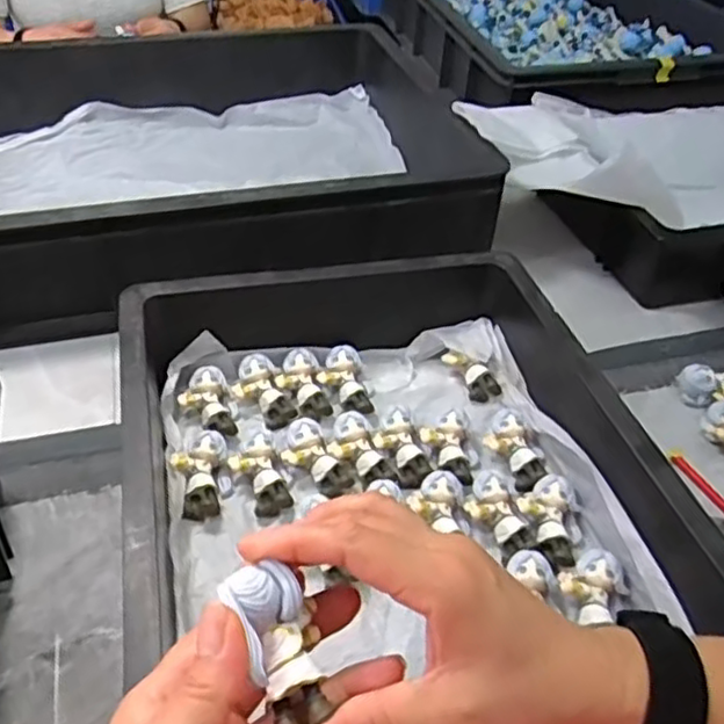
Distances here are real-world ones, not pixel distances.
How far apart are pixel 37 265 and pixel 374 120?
47.4 cm

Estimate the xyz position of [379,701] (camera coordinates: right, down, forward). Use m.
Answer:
(0.006, 0.116, 0.257)

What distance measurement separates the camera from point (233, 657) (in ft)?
0.81

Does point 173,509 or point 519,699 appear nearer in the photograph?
point 519,699

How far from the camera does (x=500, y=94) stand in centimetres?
83.8

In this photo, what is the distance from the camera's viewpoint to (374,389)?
587 millimetres

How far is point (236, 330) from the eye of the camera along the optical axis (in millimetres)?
561

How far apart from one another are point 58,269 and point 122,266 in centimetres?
4.9

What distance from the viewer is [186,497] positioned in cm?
47.5

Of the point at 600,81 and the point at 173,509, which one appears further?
the point at 600,81

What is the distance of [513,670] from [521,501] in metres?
0.25

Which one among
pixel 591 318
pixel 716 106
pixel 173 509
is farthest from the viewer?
pixel 716 106

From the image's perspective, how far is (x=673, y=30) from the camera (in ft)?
3.15

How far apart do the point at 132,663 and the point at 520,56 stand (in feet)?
2.88

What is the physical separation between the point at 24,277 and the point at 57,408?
106mm

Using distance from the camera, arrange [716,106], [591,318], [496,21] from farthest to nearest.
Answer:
[496,21], [716,106], [591,318]

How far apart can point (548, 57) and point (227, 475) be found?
74.2cm

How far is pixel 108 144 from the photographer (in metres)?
0.82

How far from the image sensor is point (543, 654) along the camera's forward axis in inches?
10.60

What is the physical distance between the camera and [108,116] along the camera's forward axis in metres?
0.84

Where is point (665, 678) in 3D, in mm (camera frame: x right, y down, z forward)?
(118, 123, 293)

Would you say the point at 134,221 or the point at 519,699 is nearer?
the point at 519,699

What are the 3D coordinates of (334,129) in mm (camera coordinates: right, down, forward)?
(-34, -287, 882)
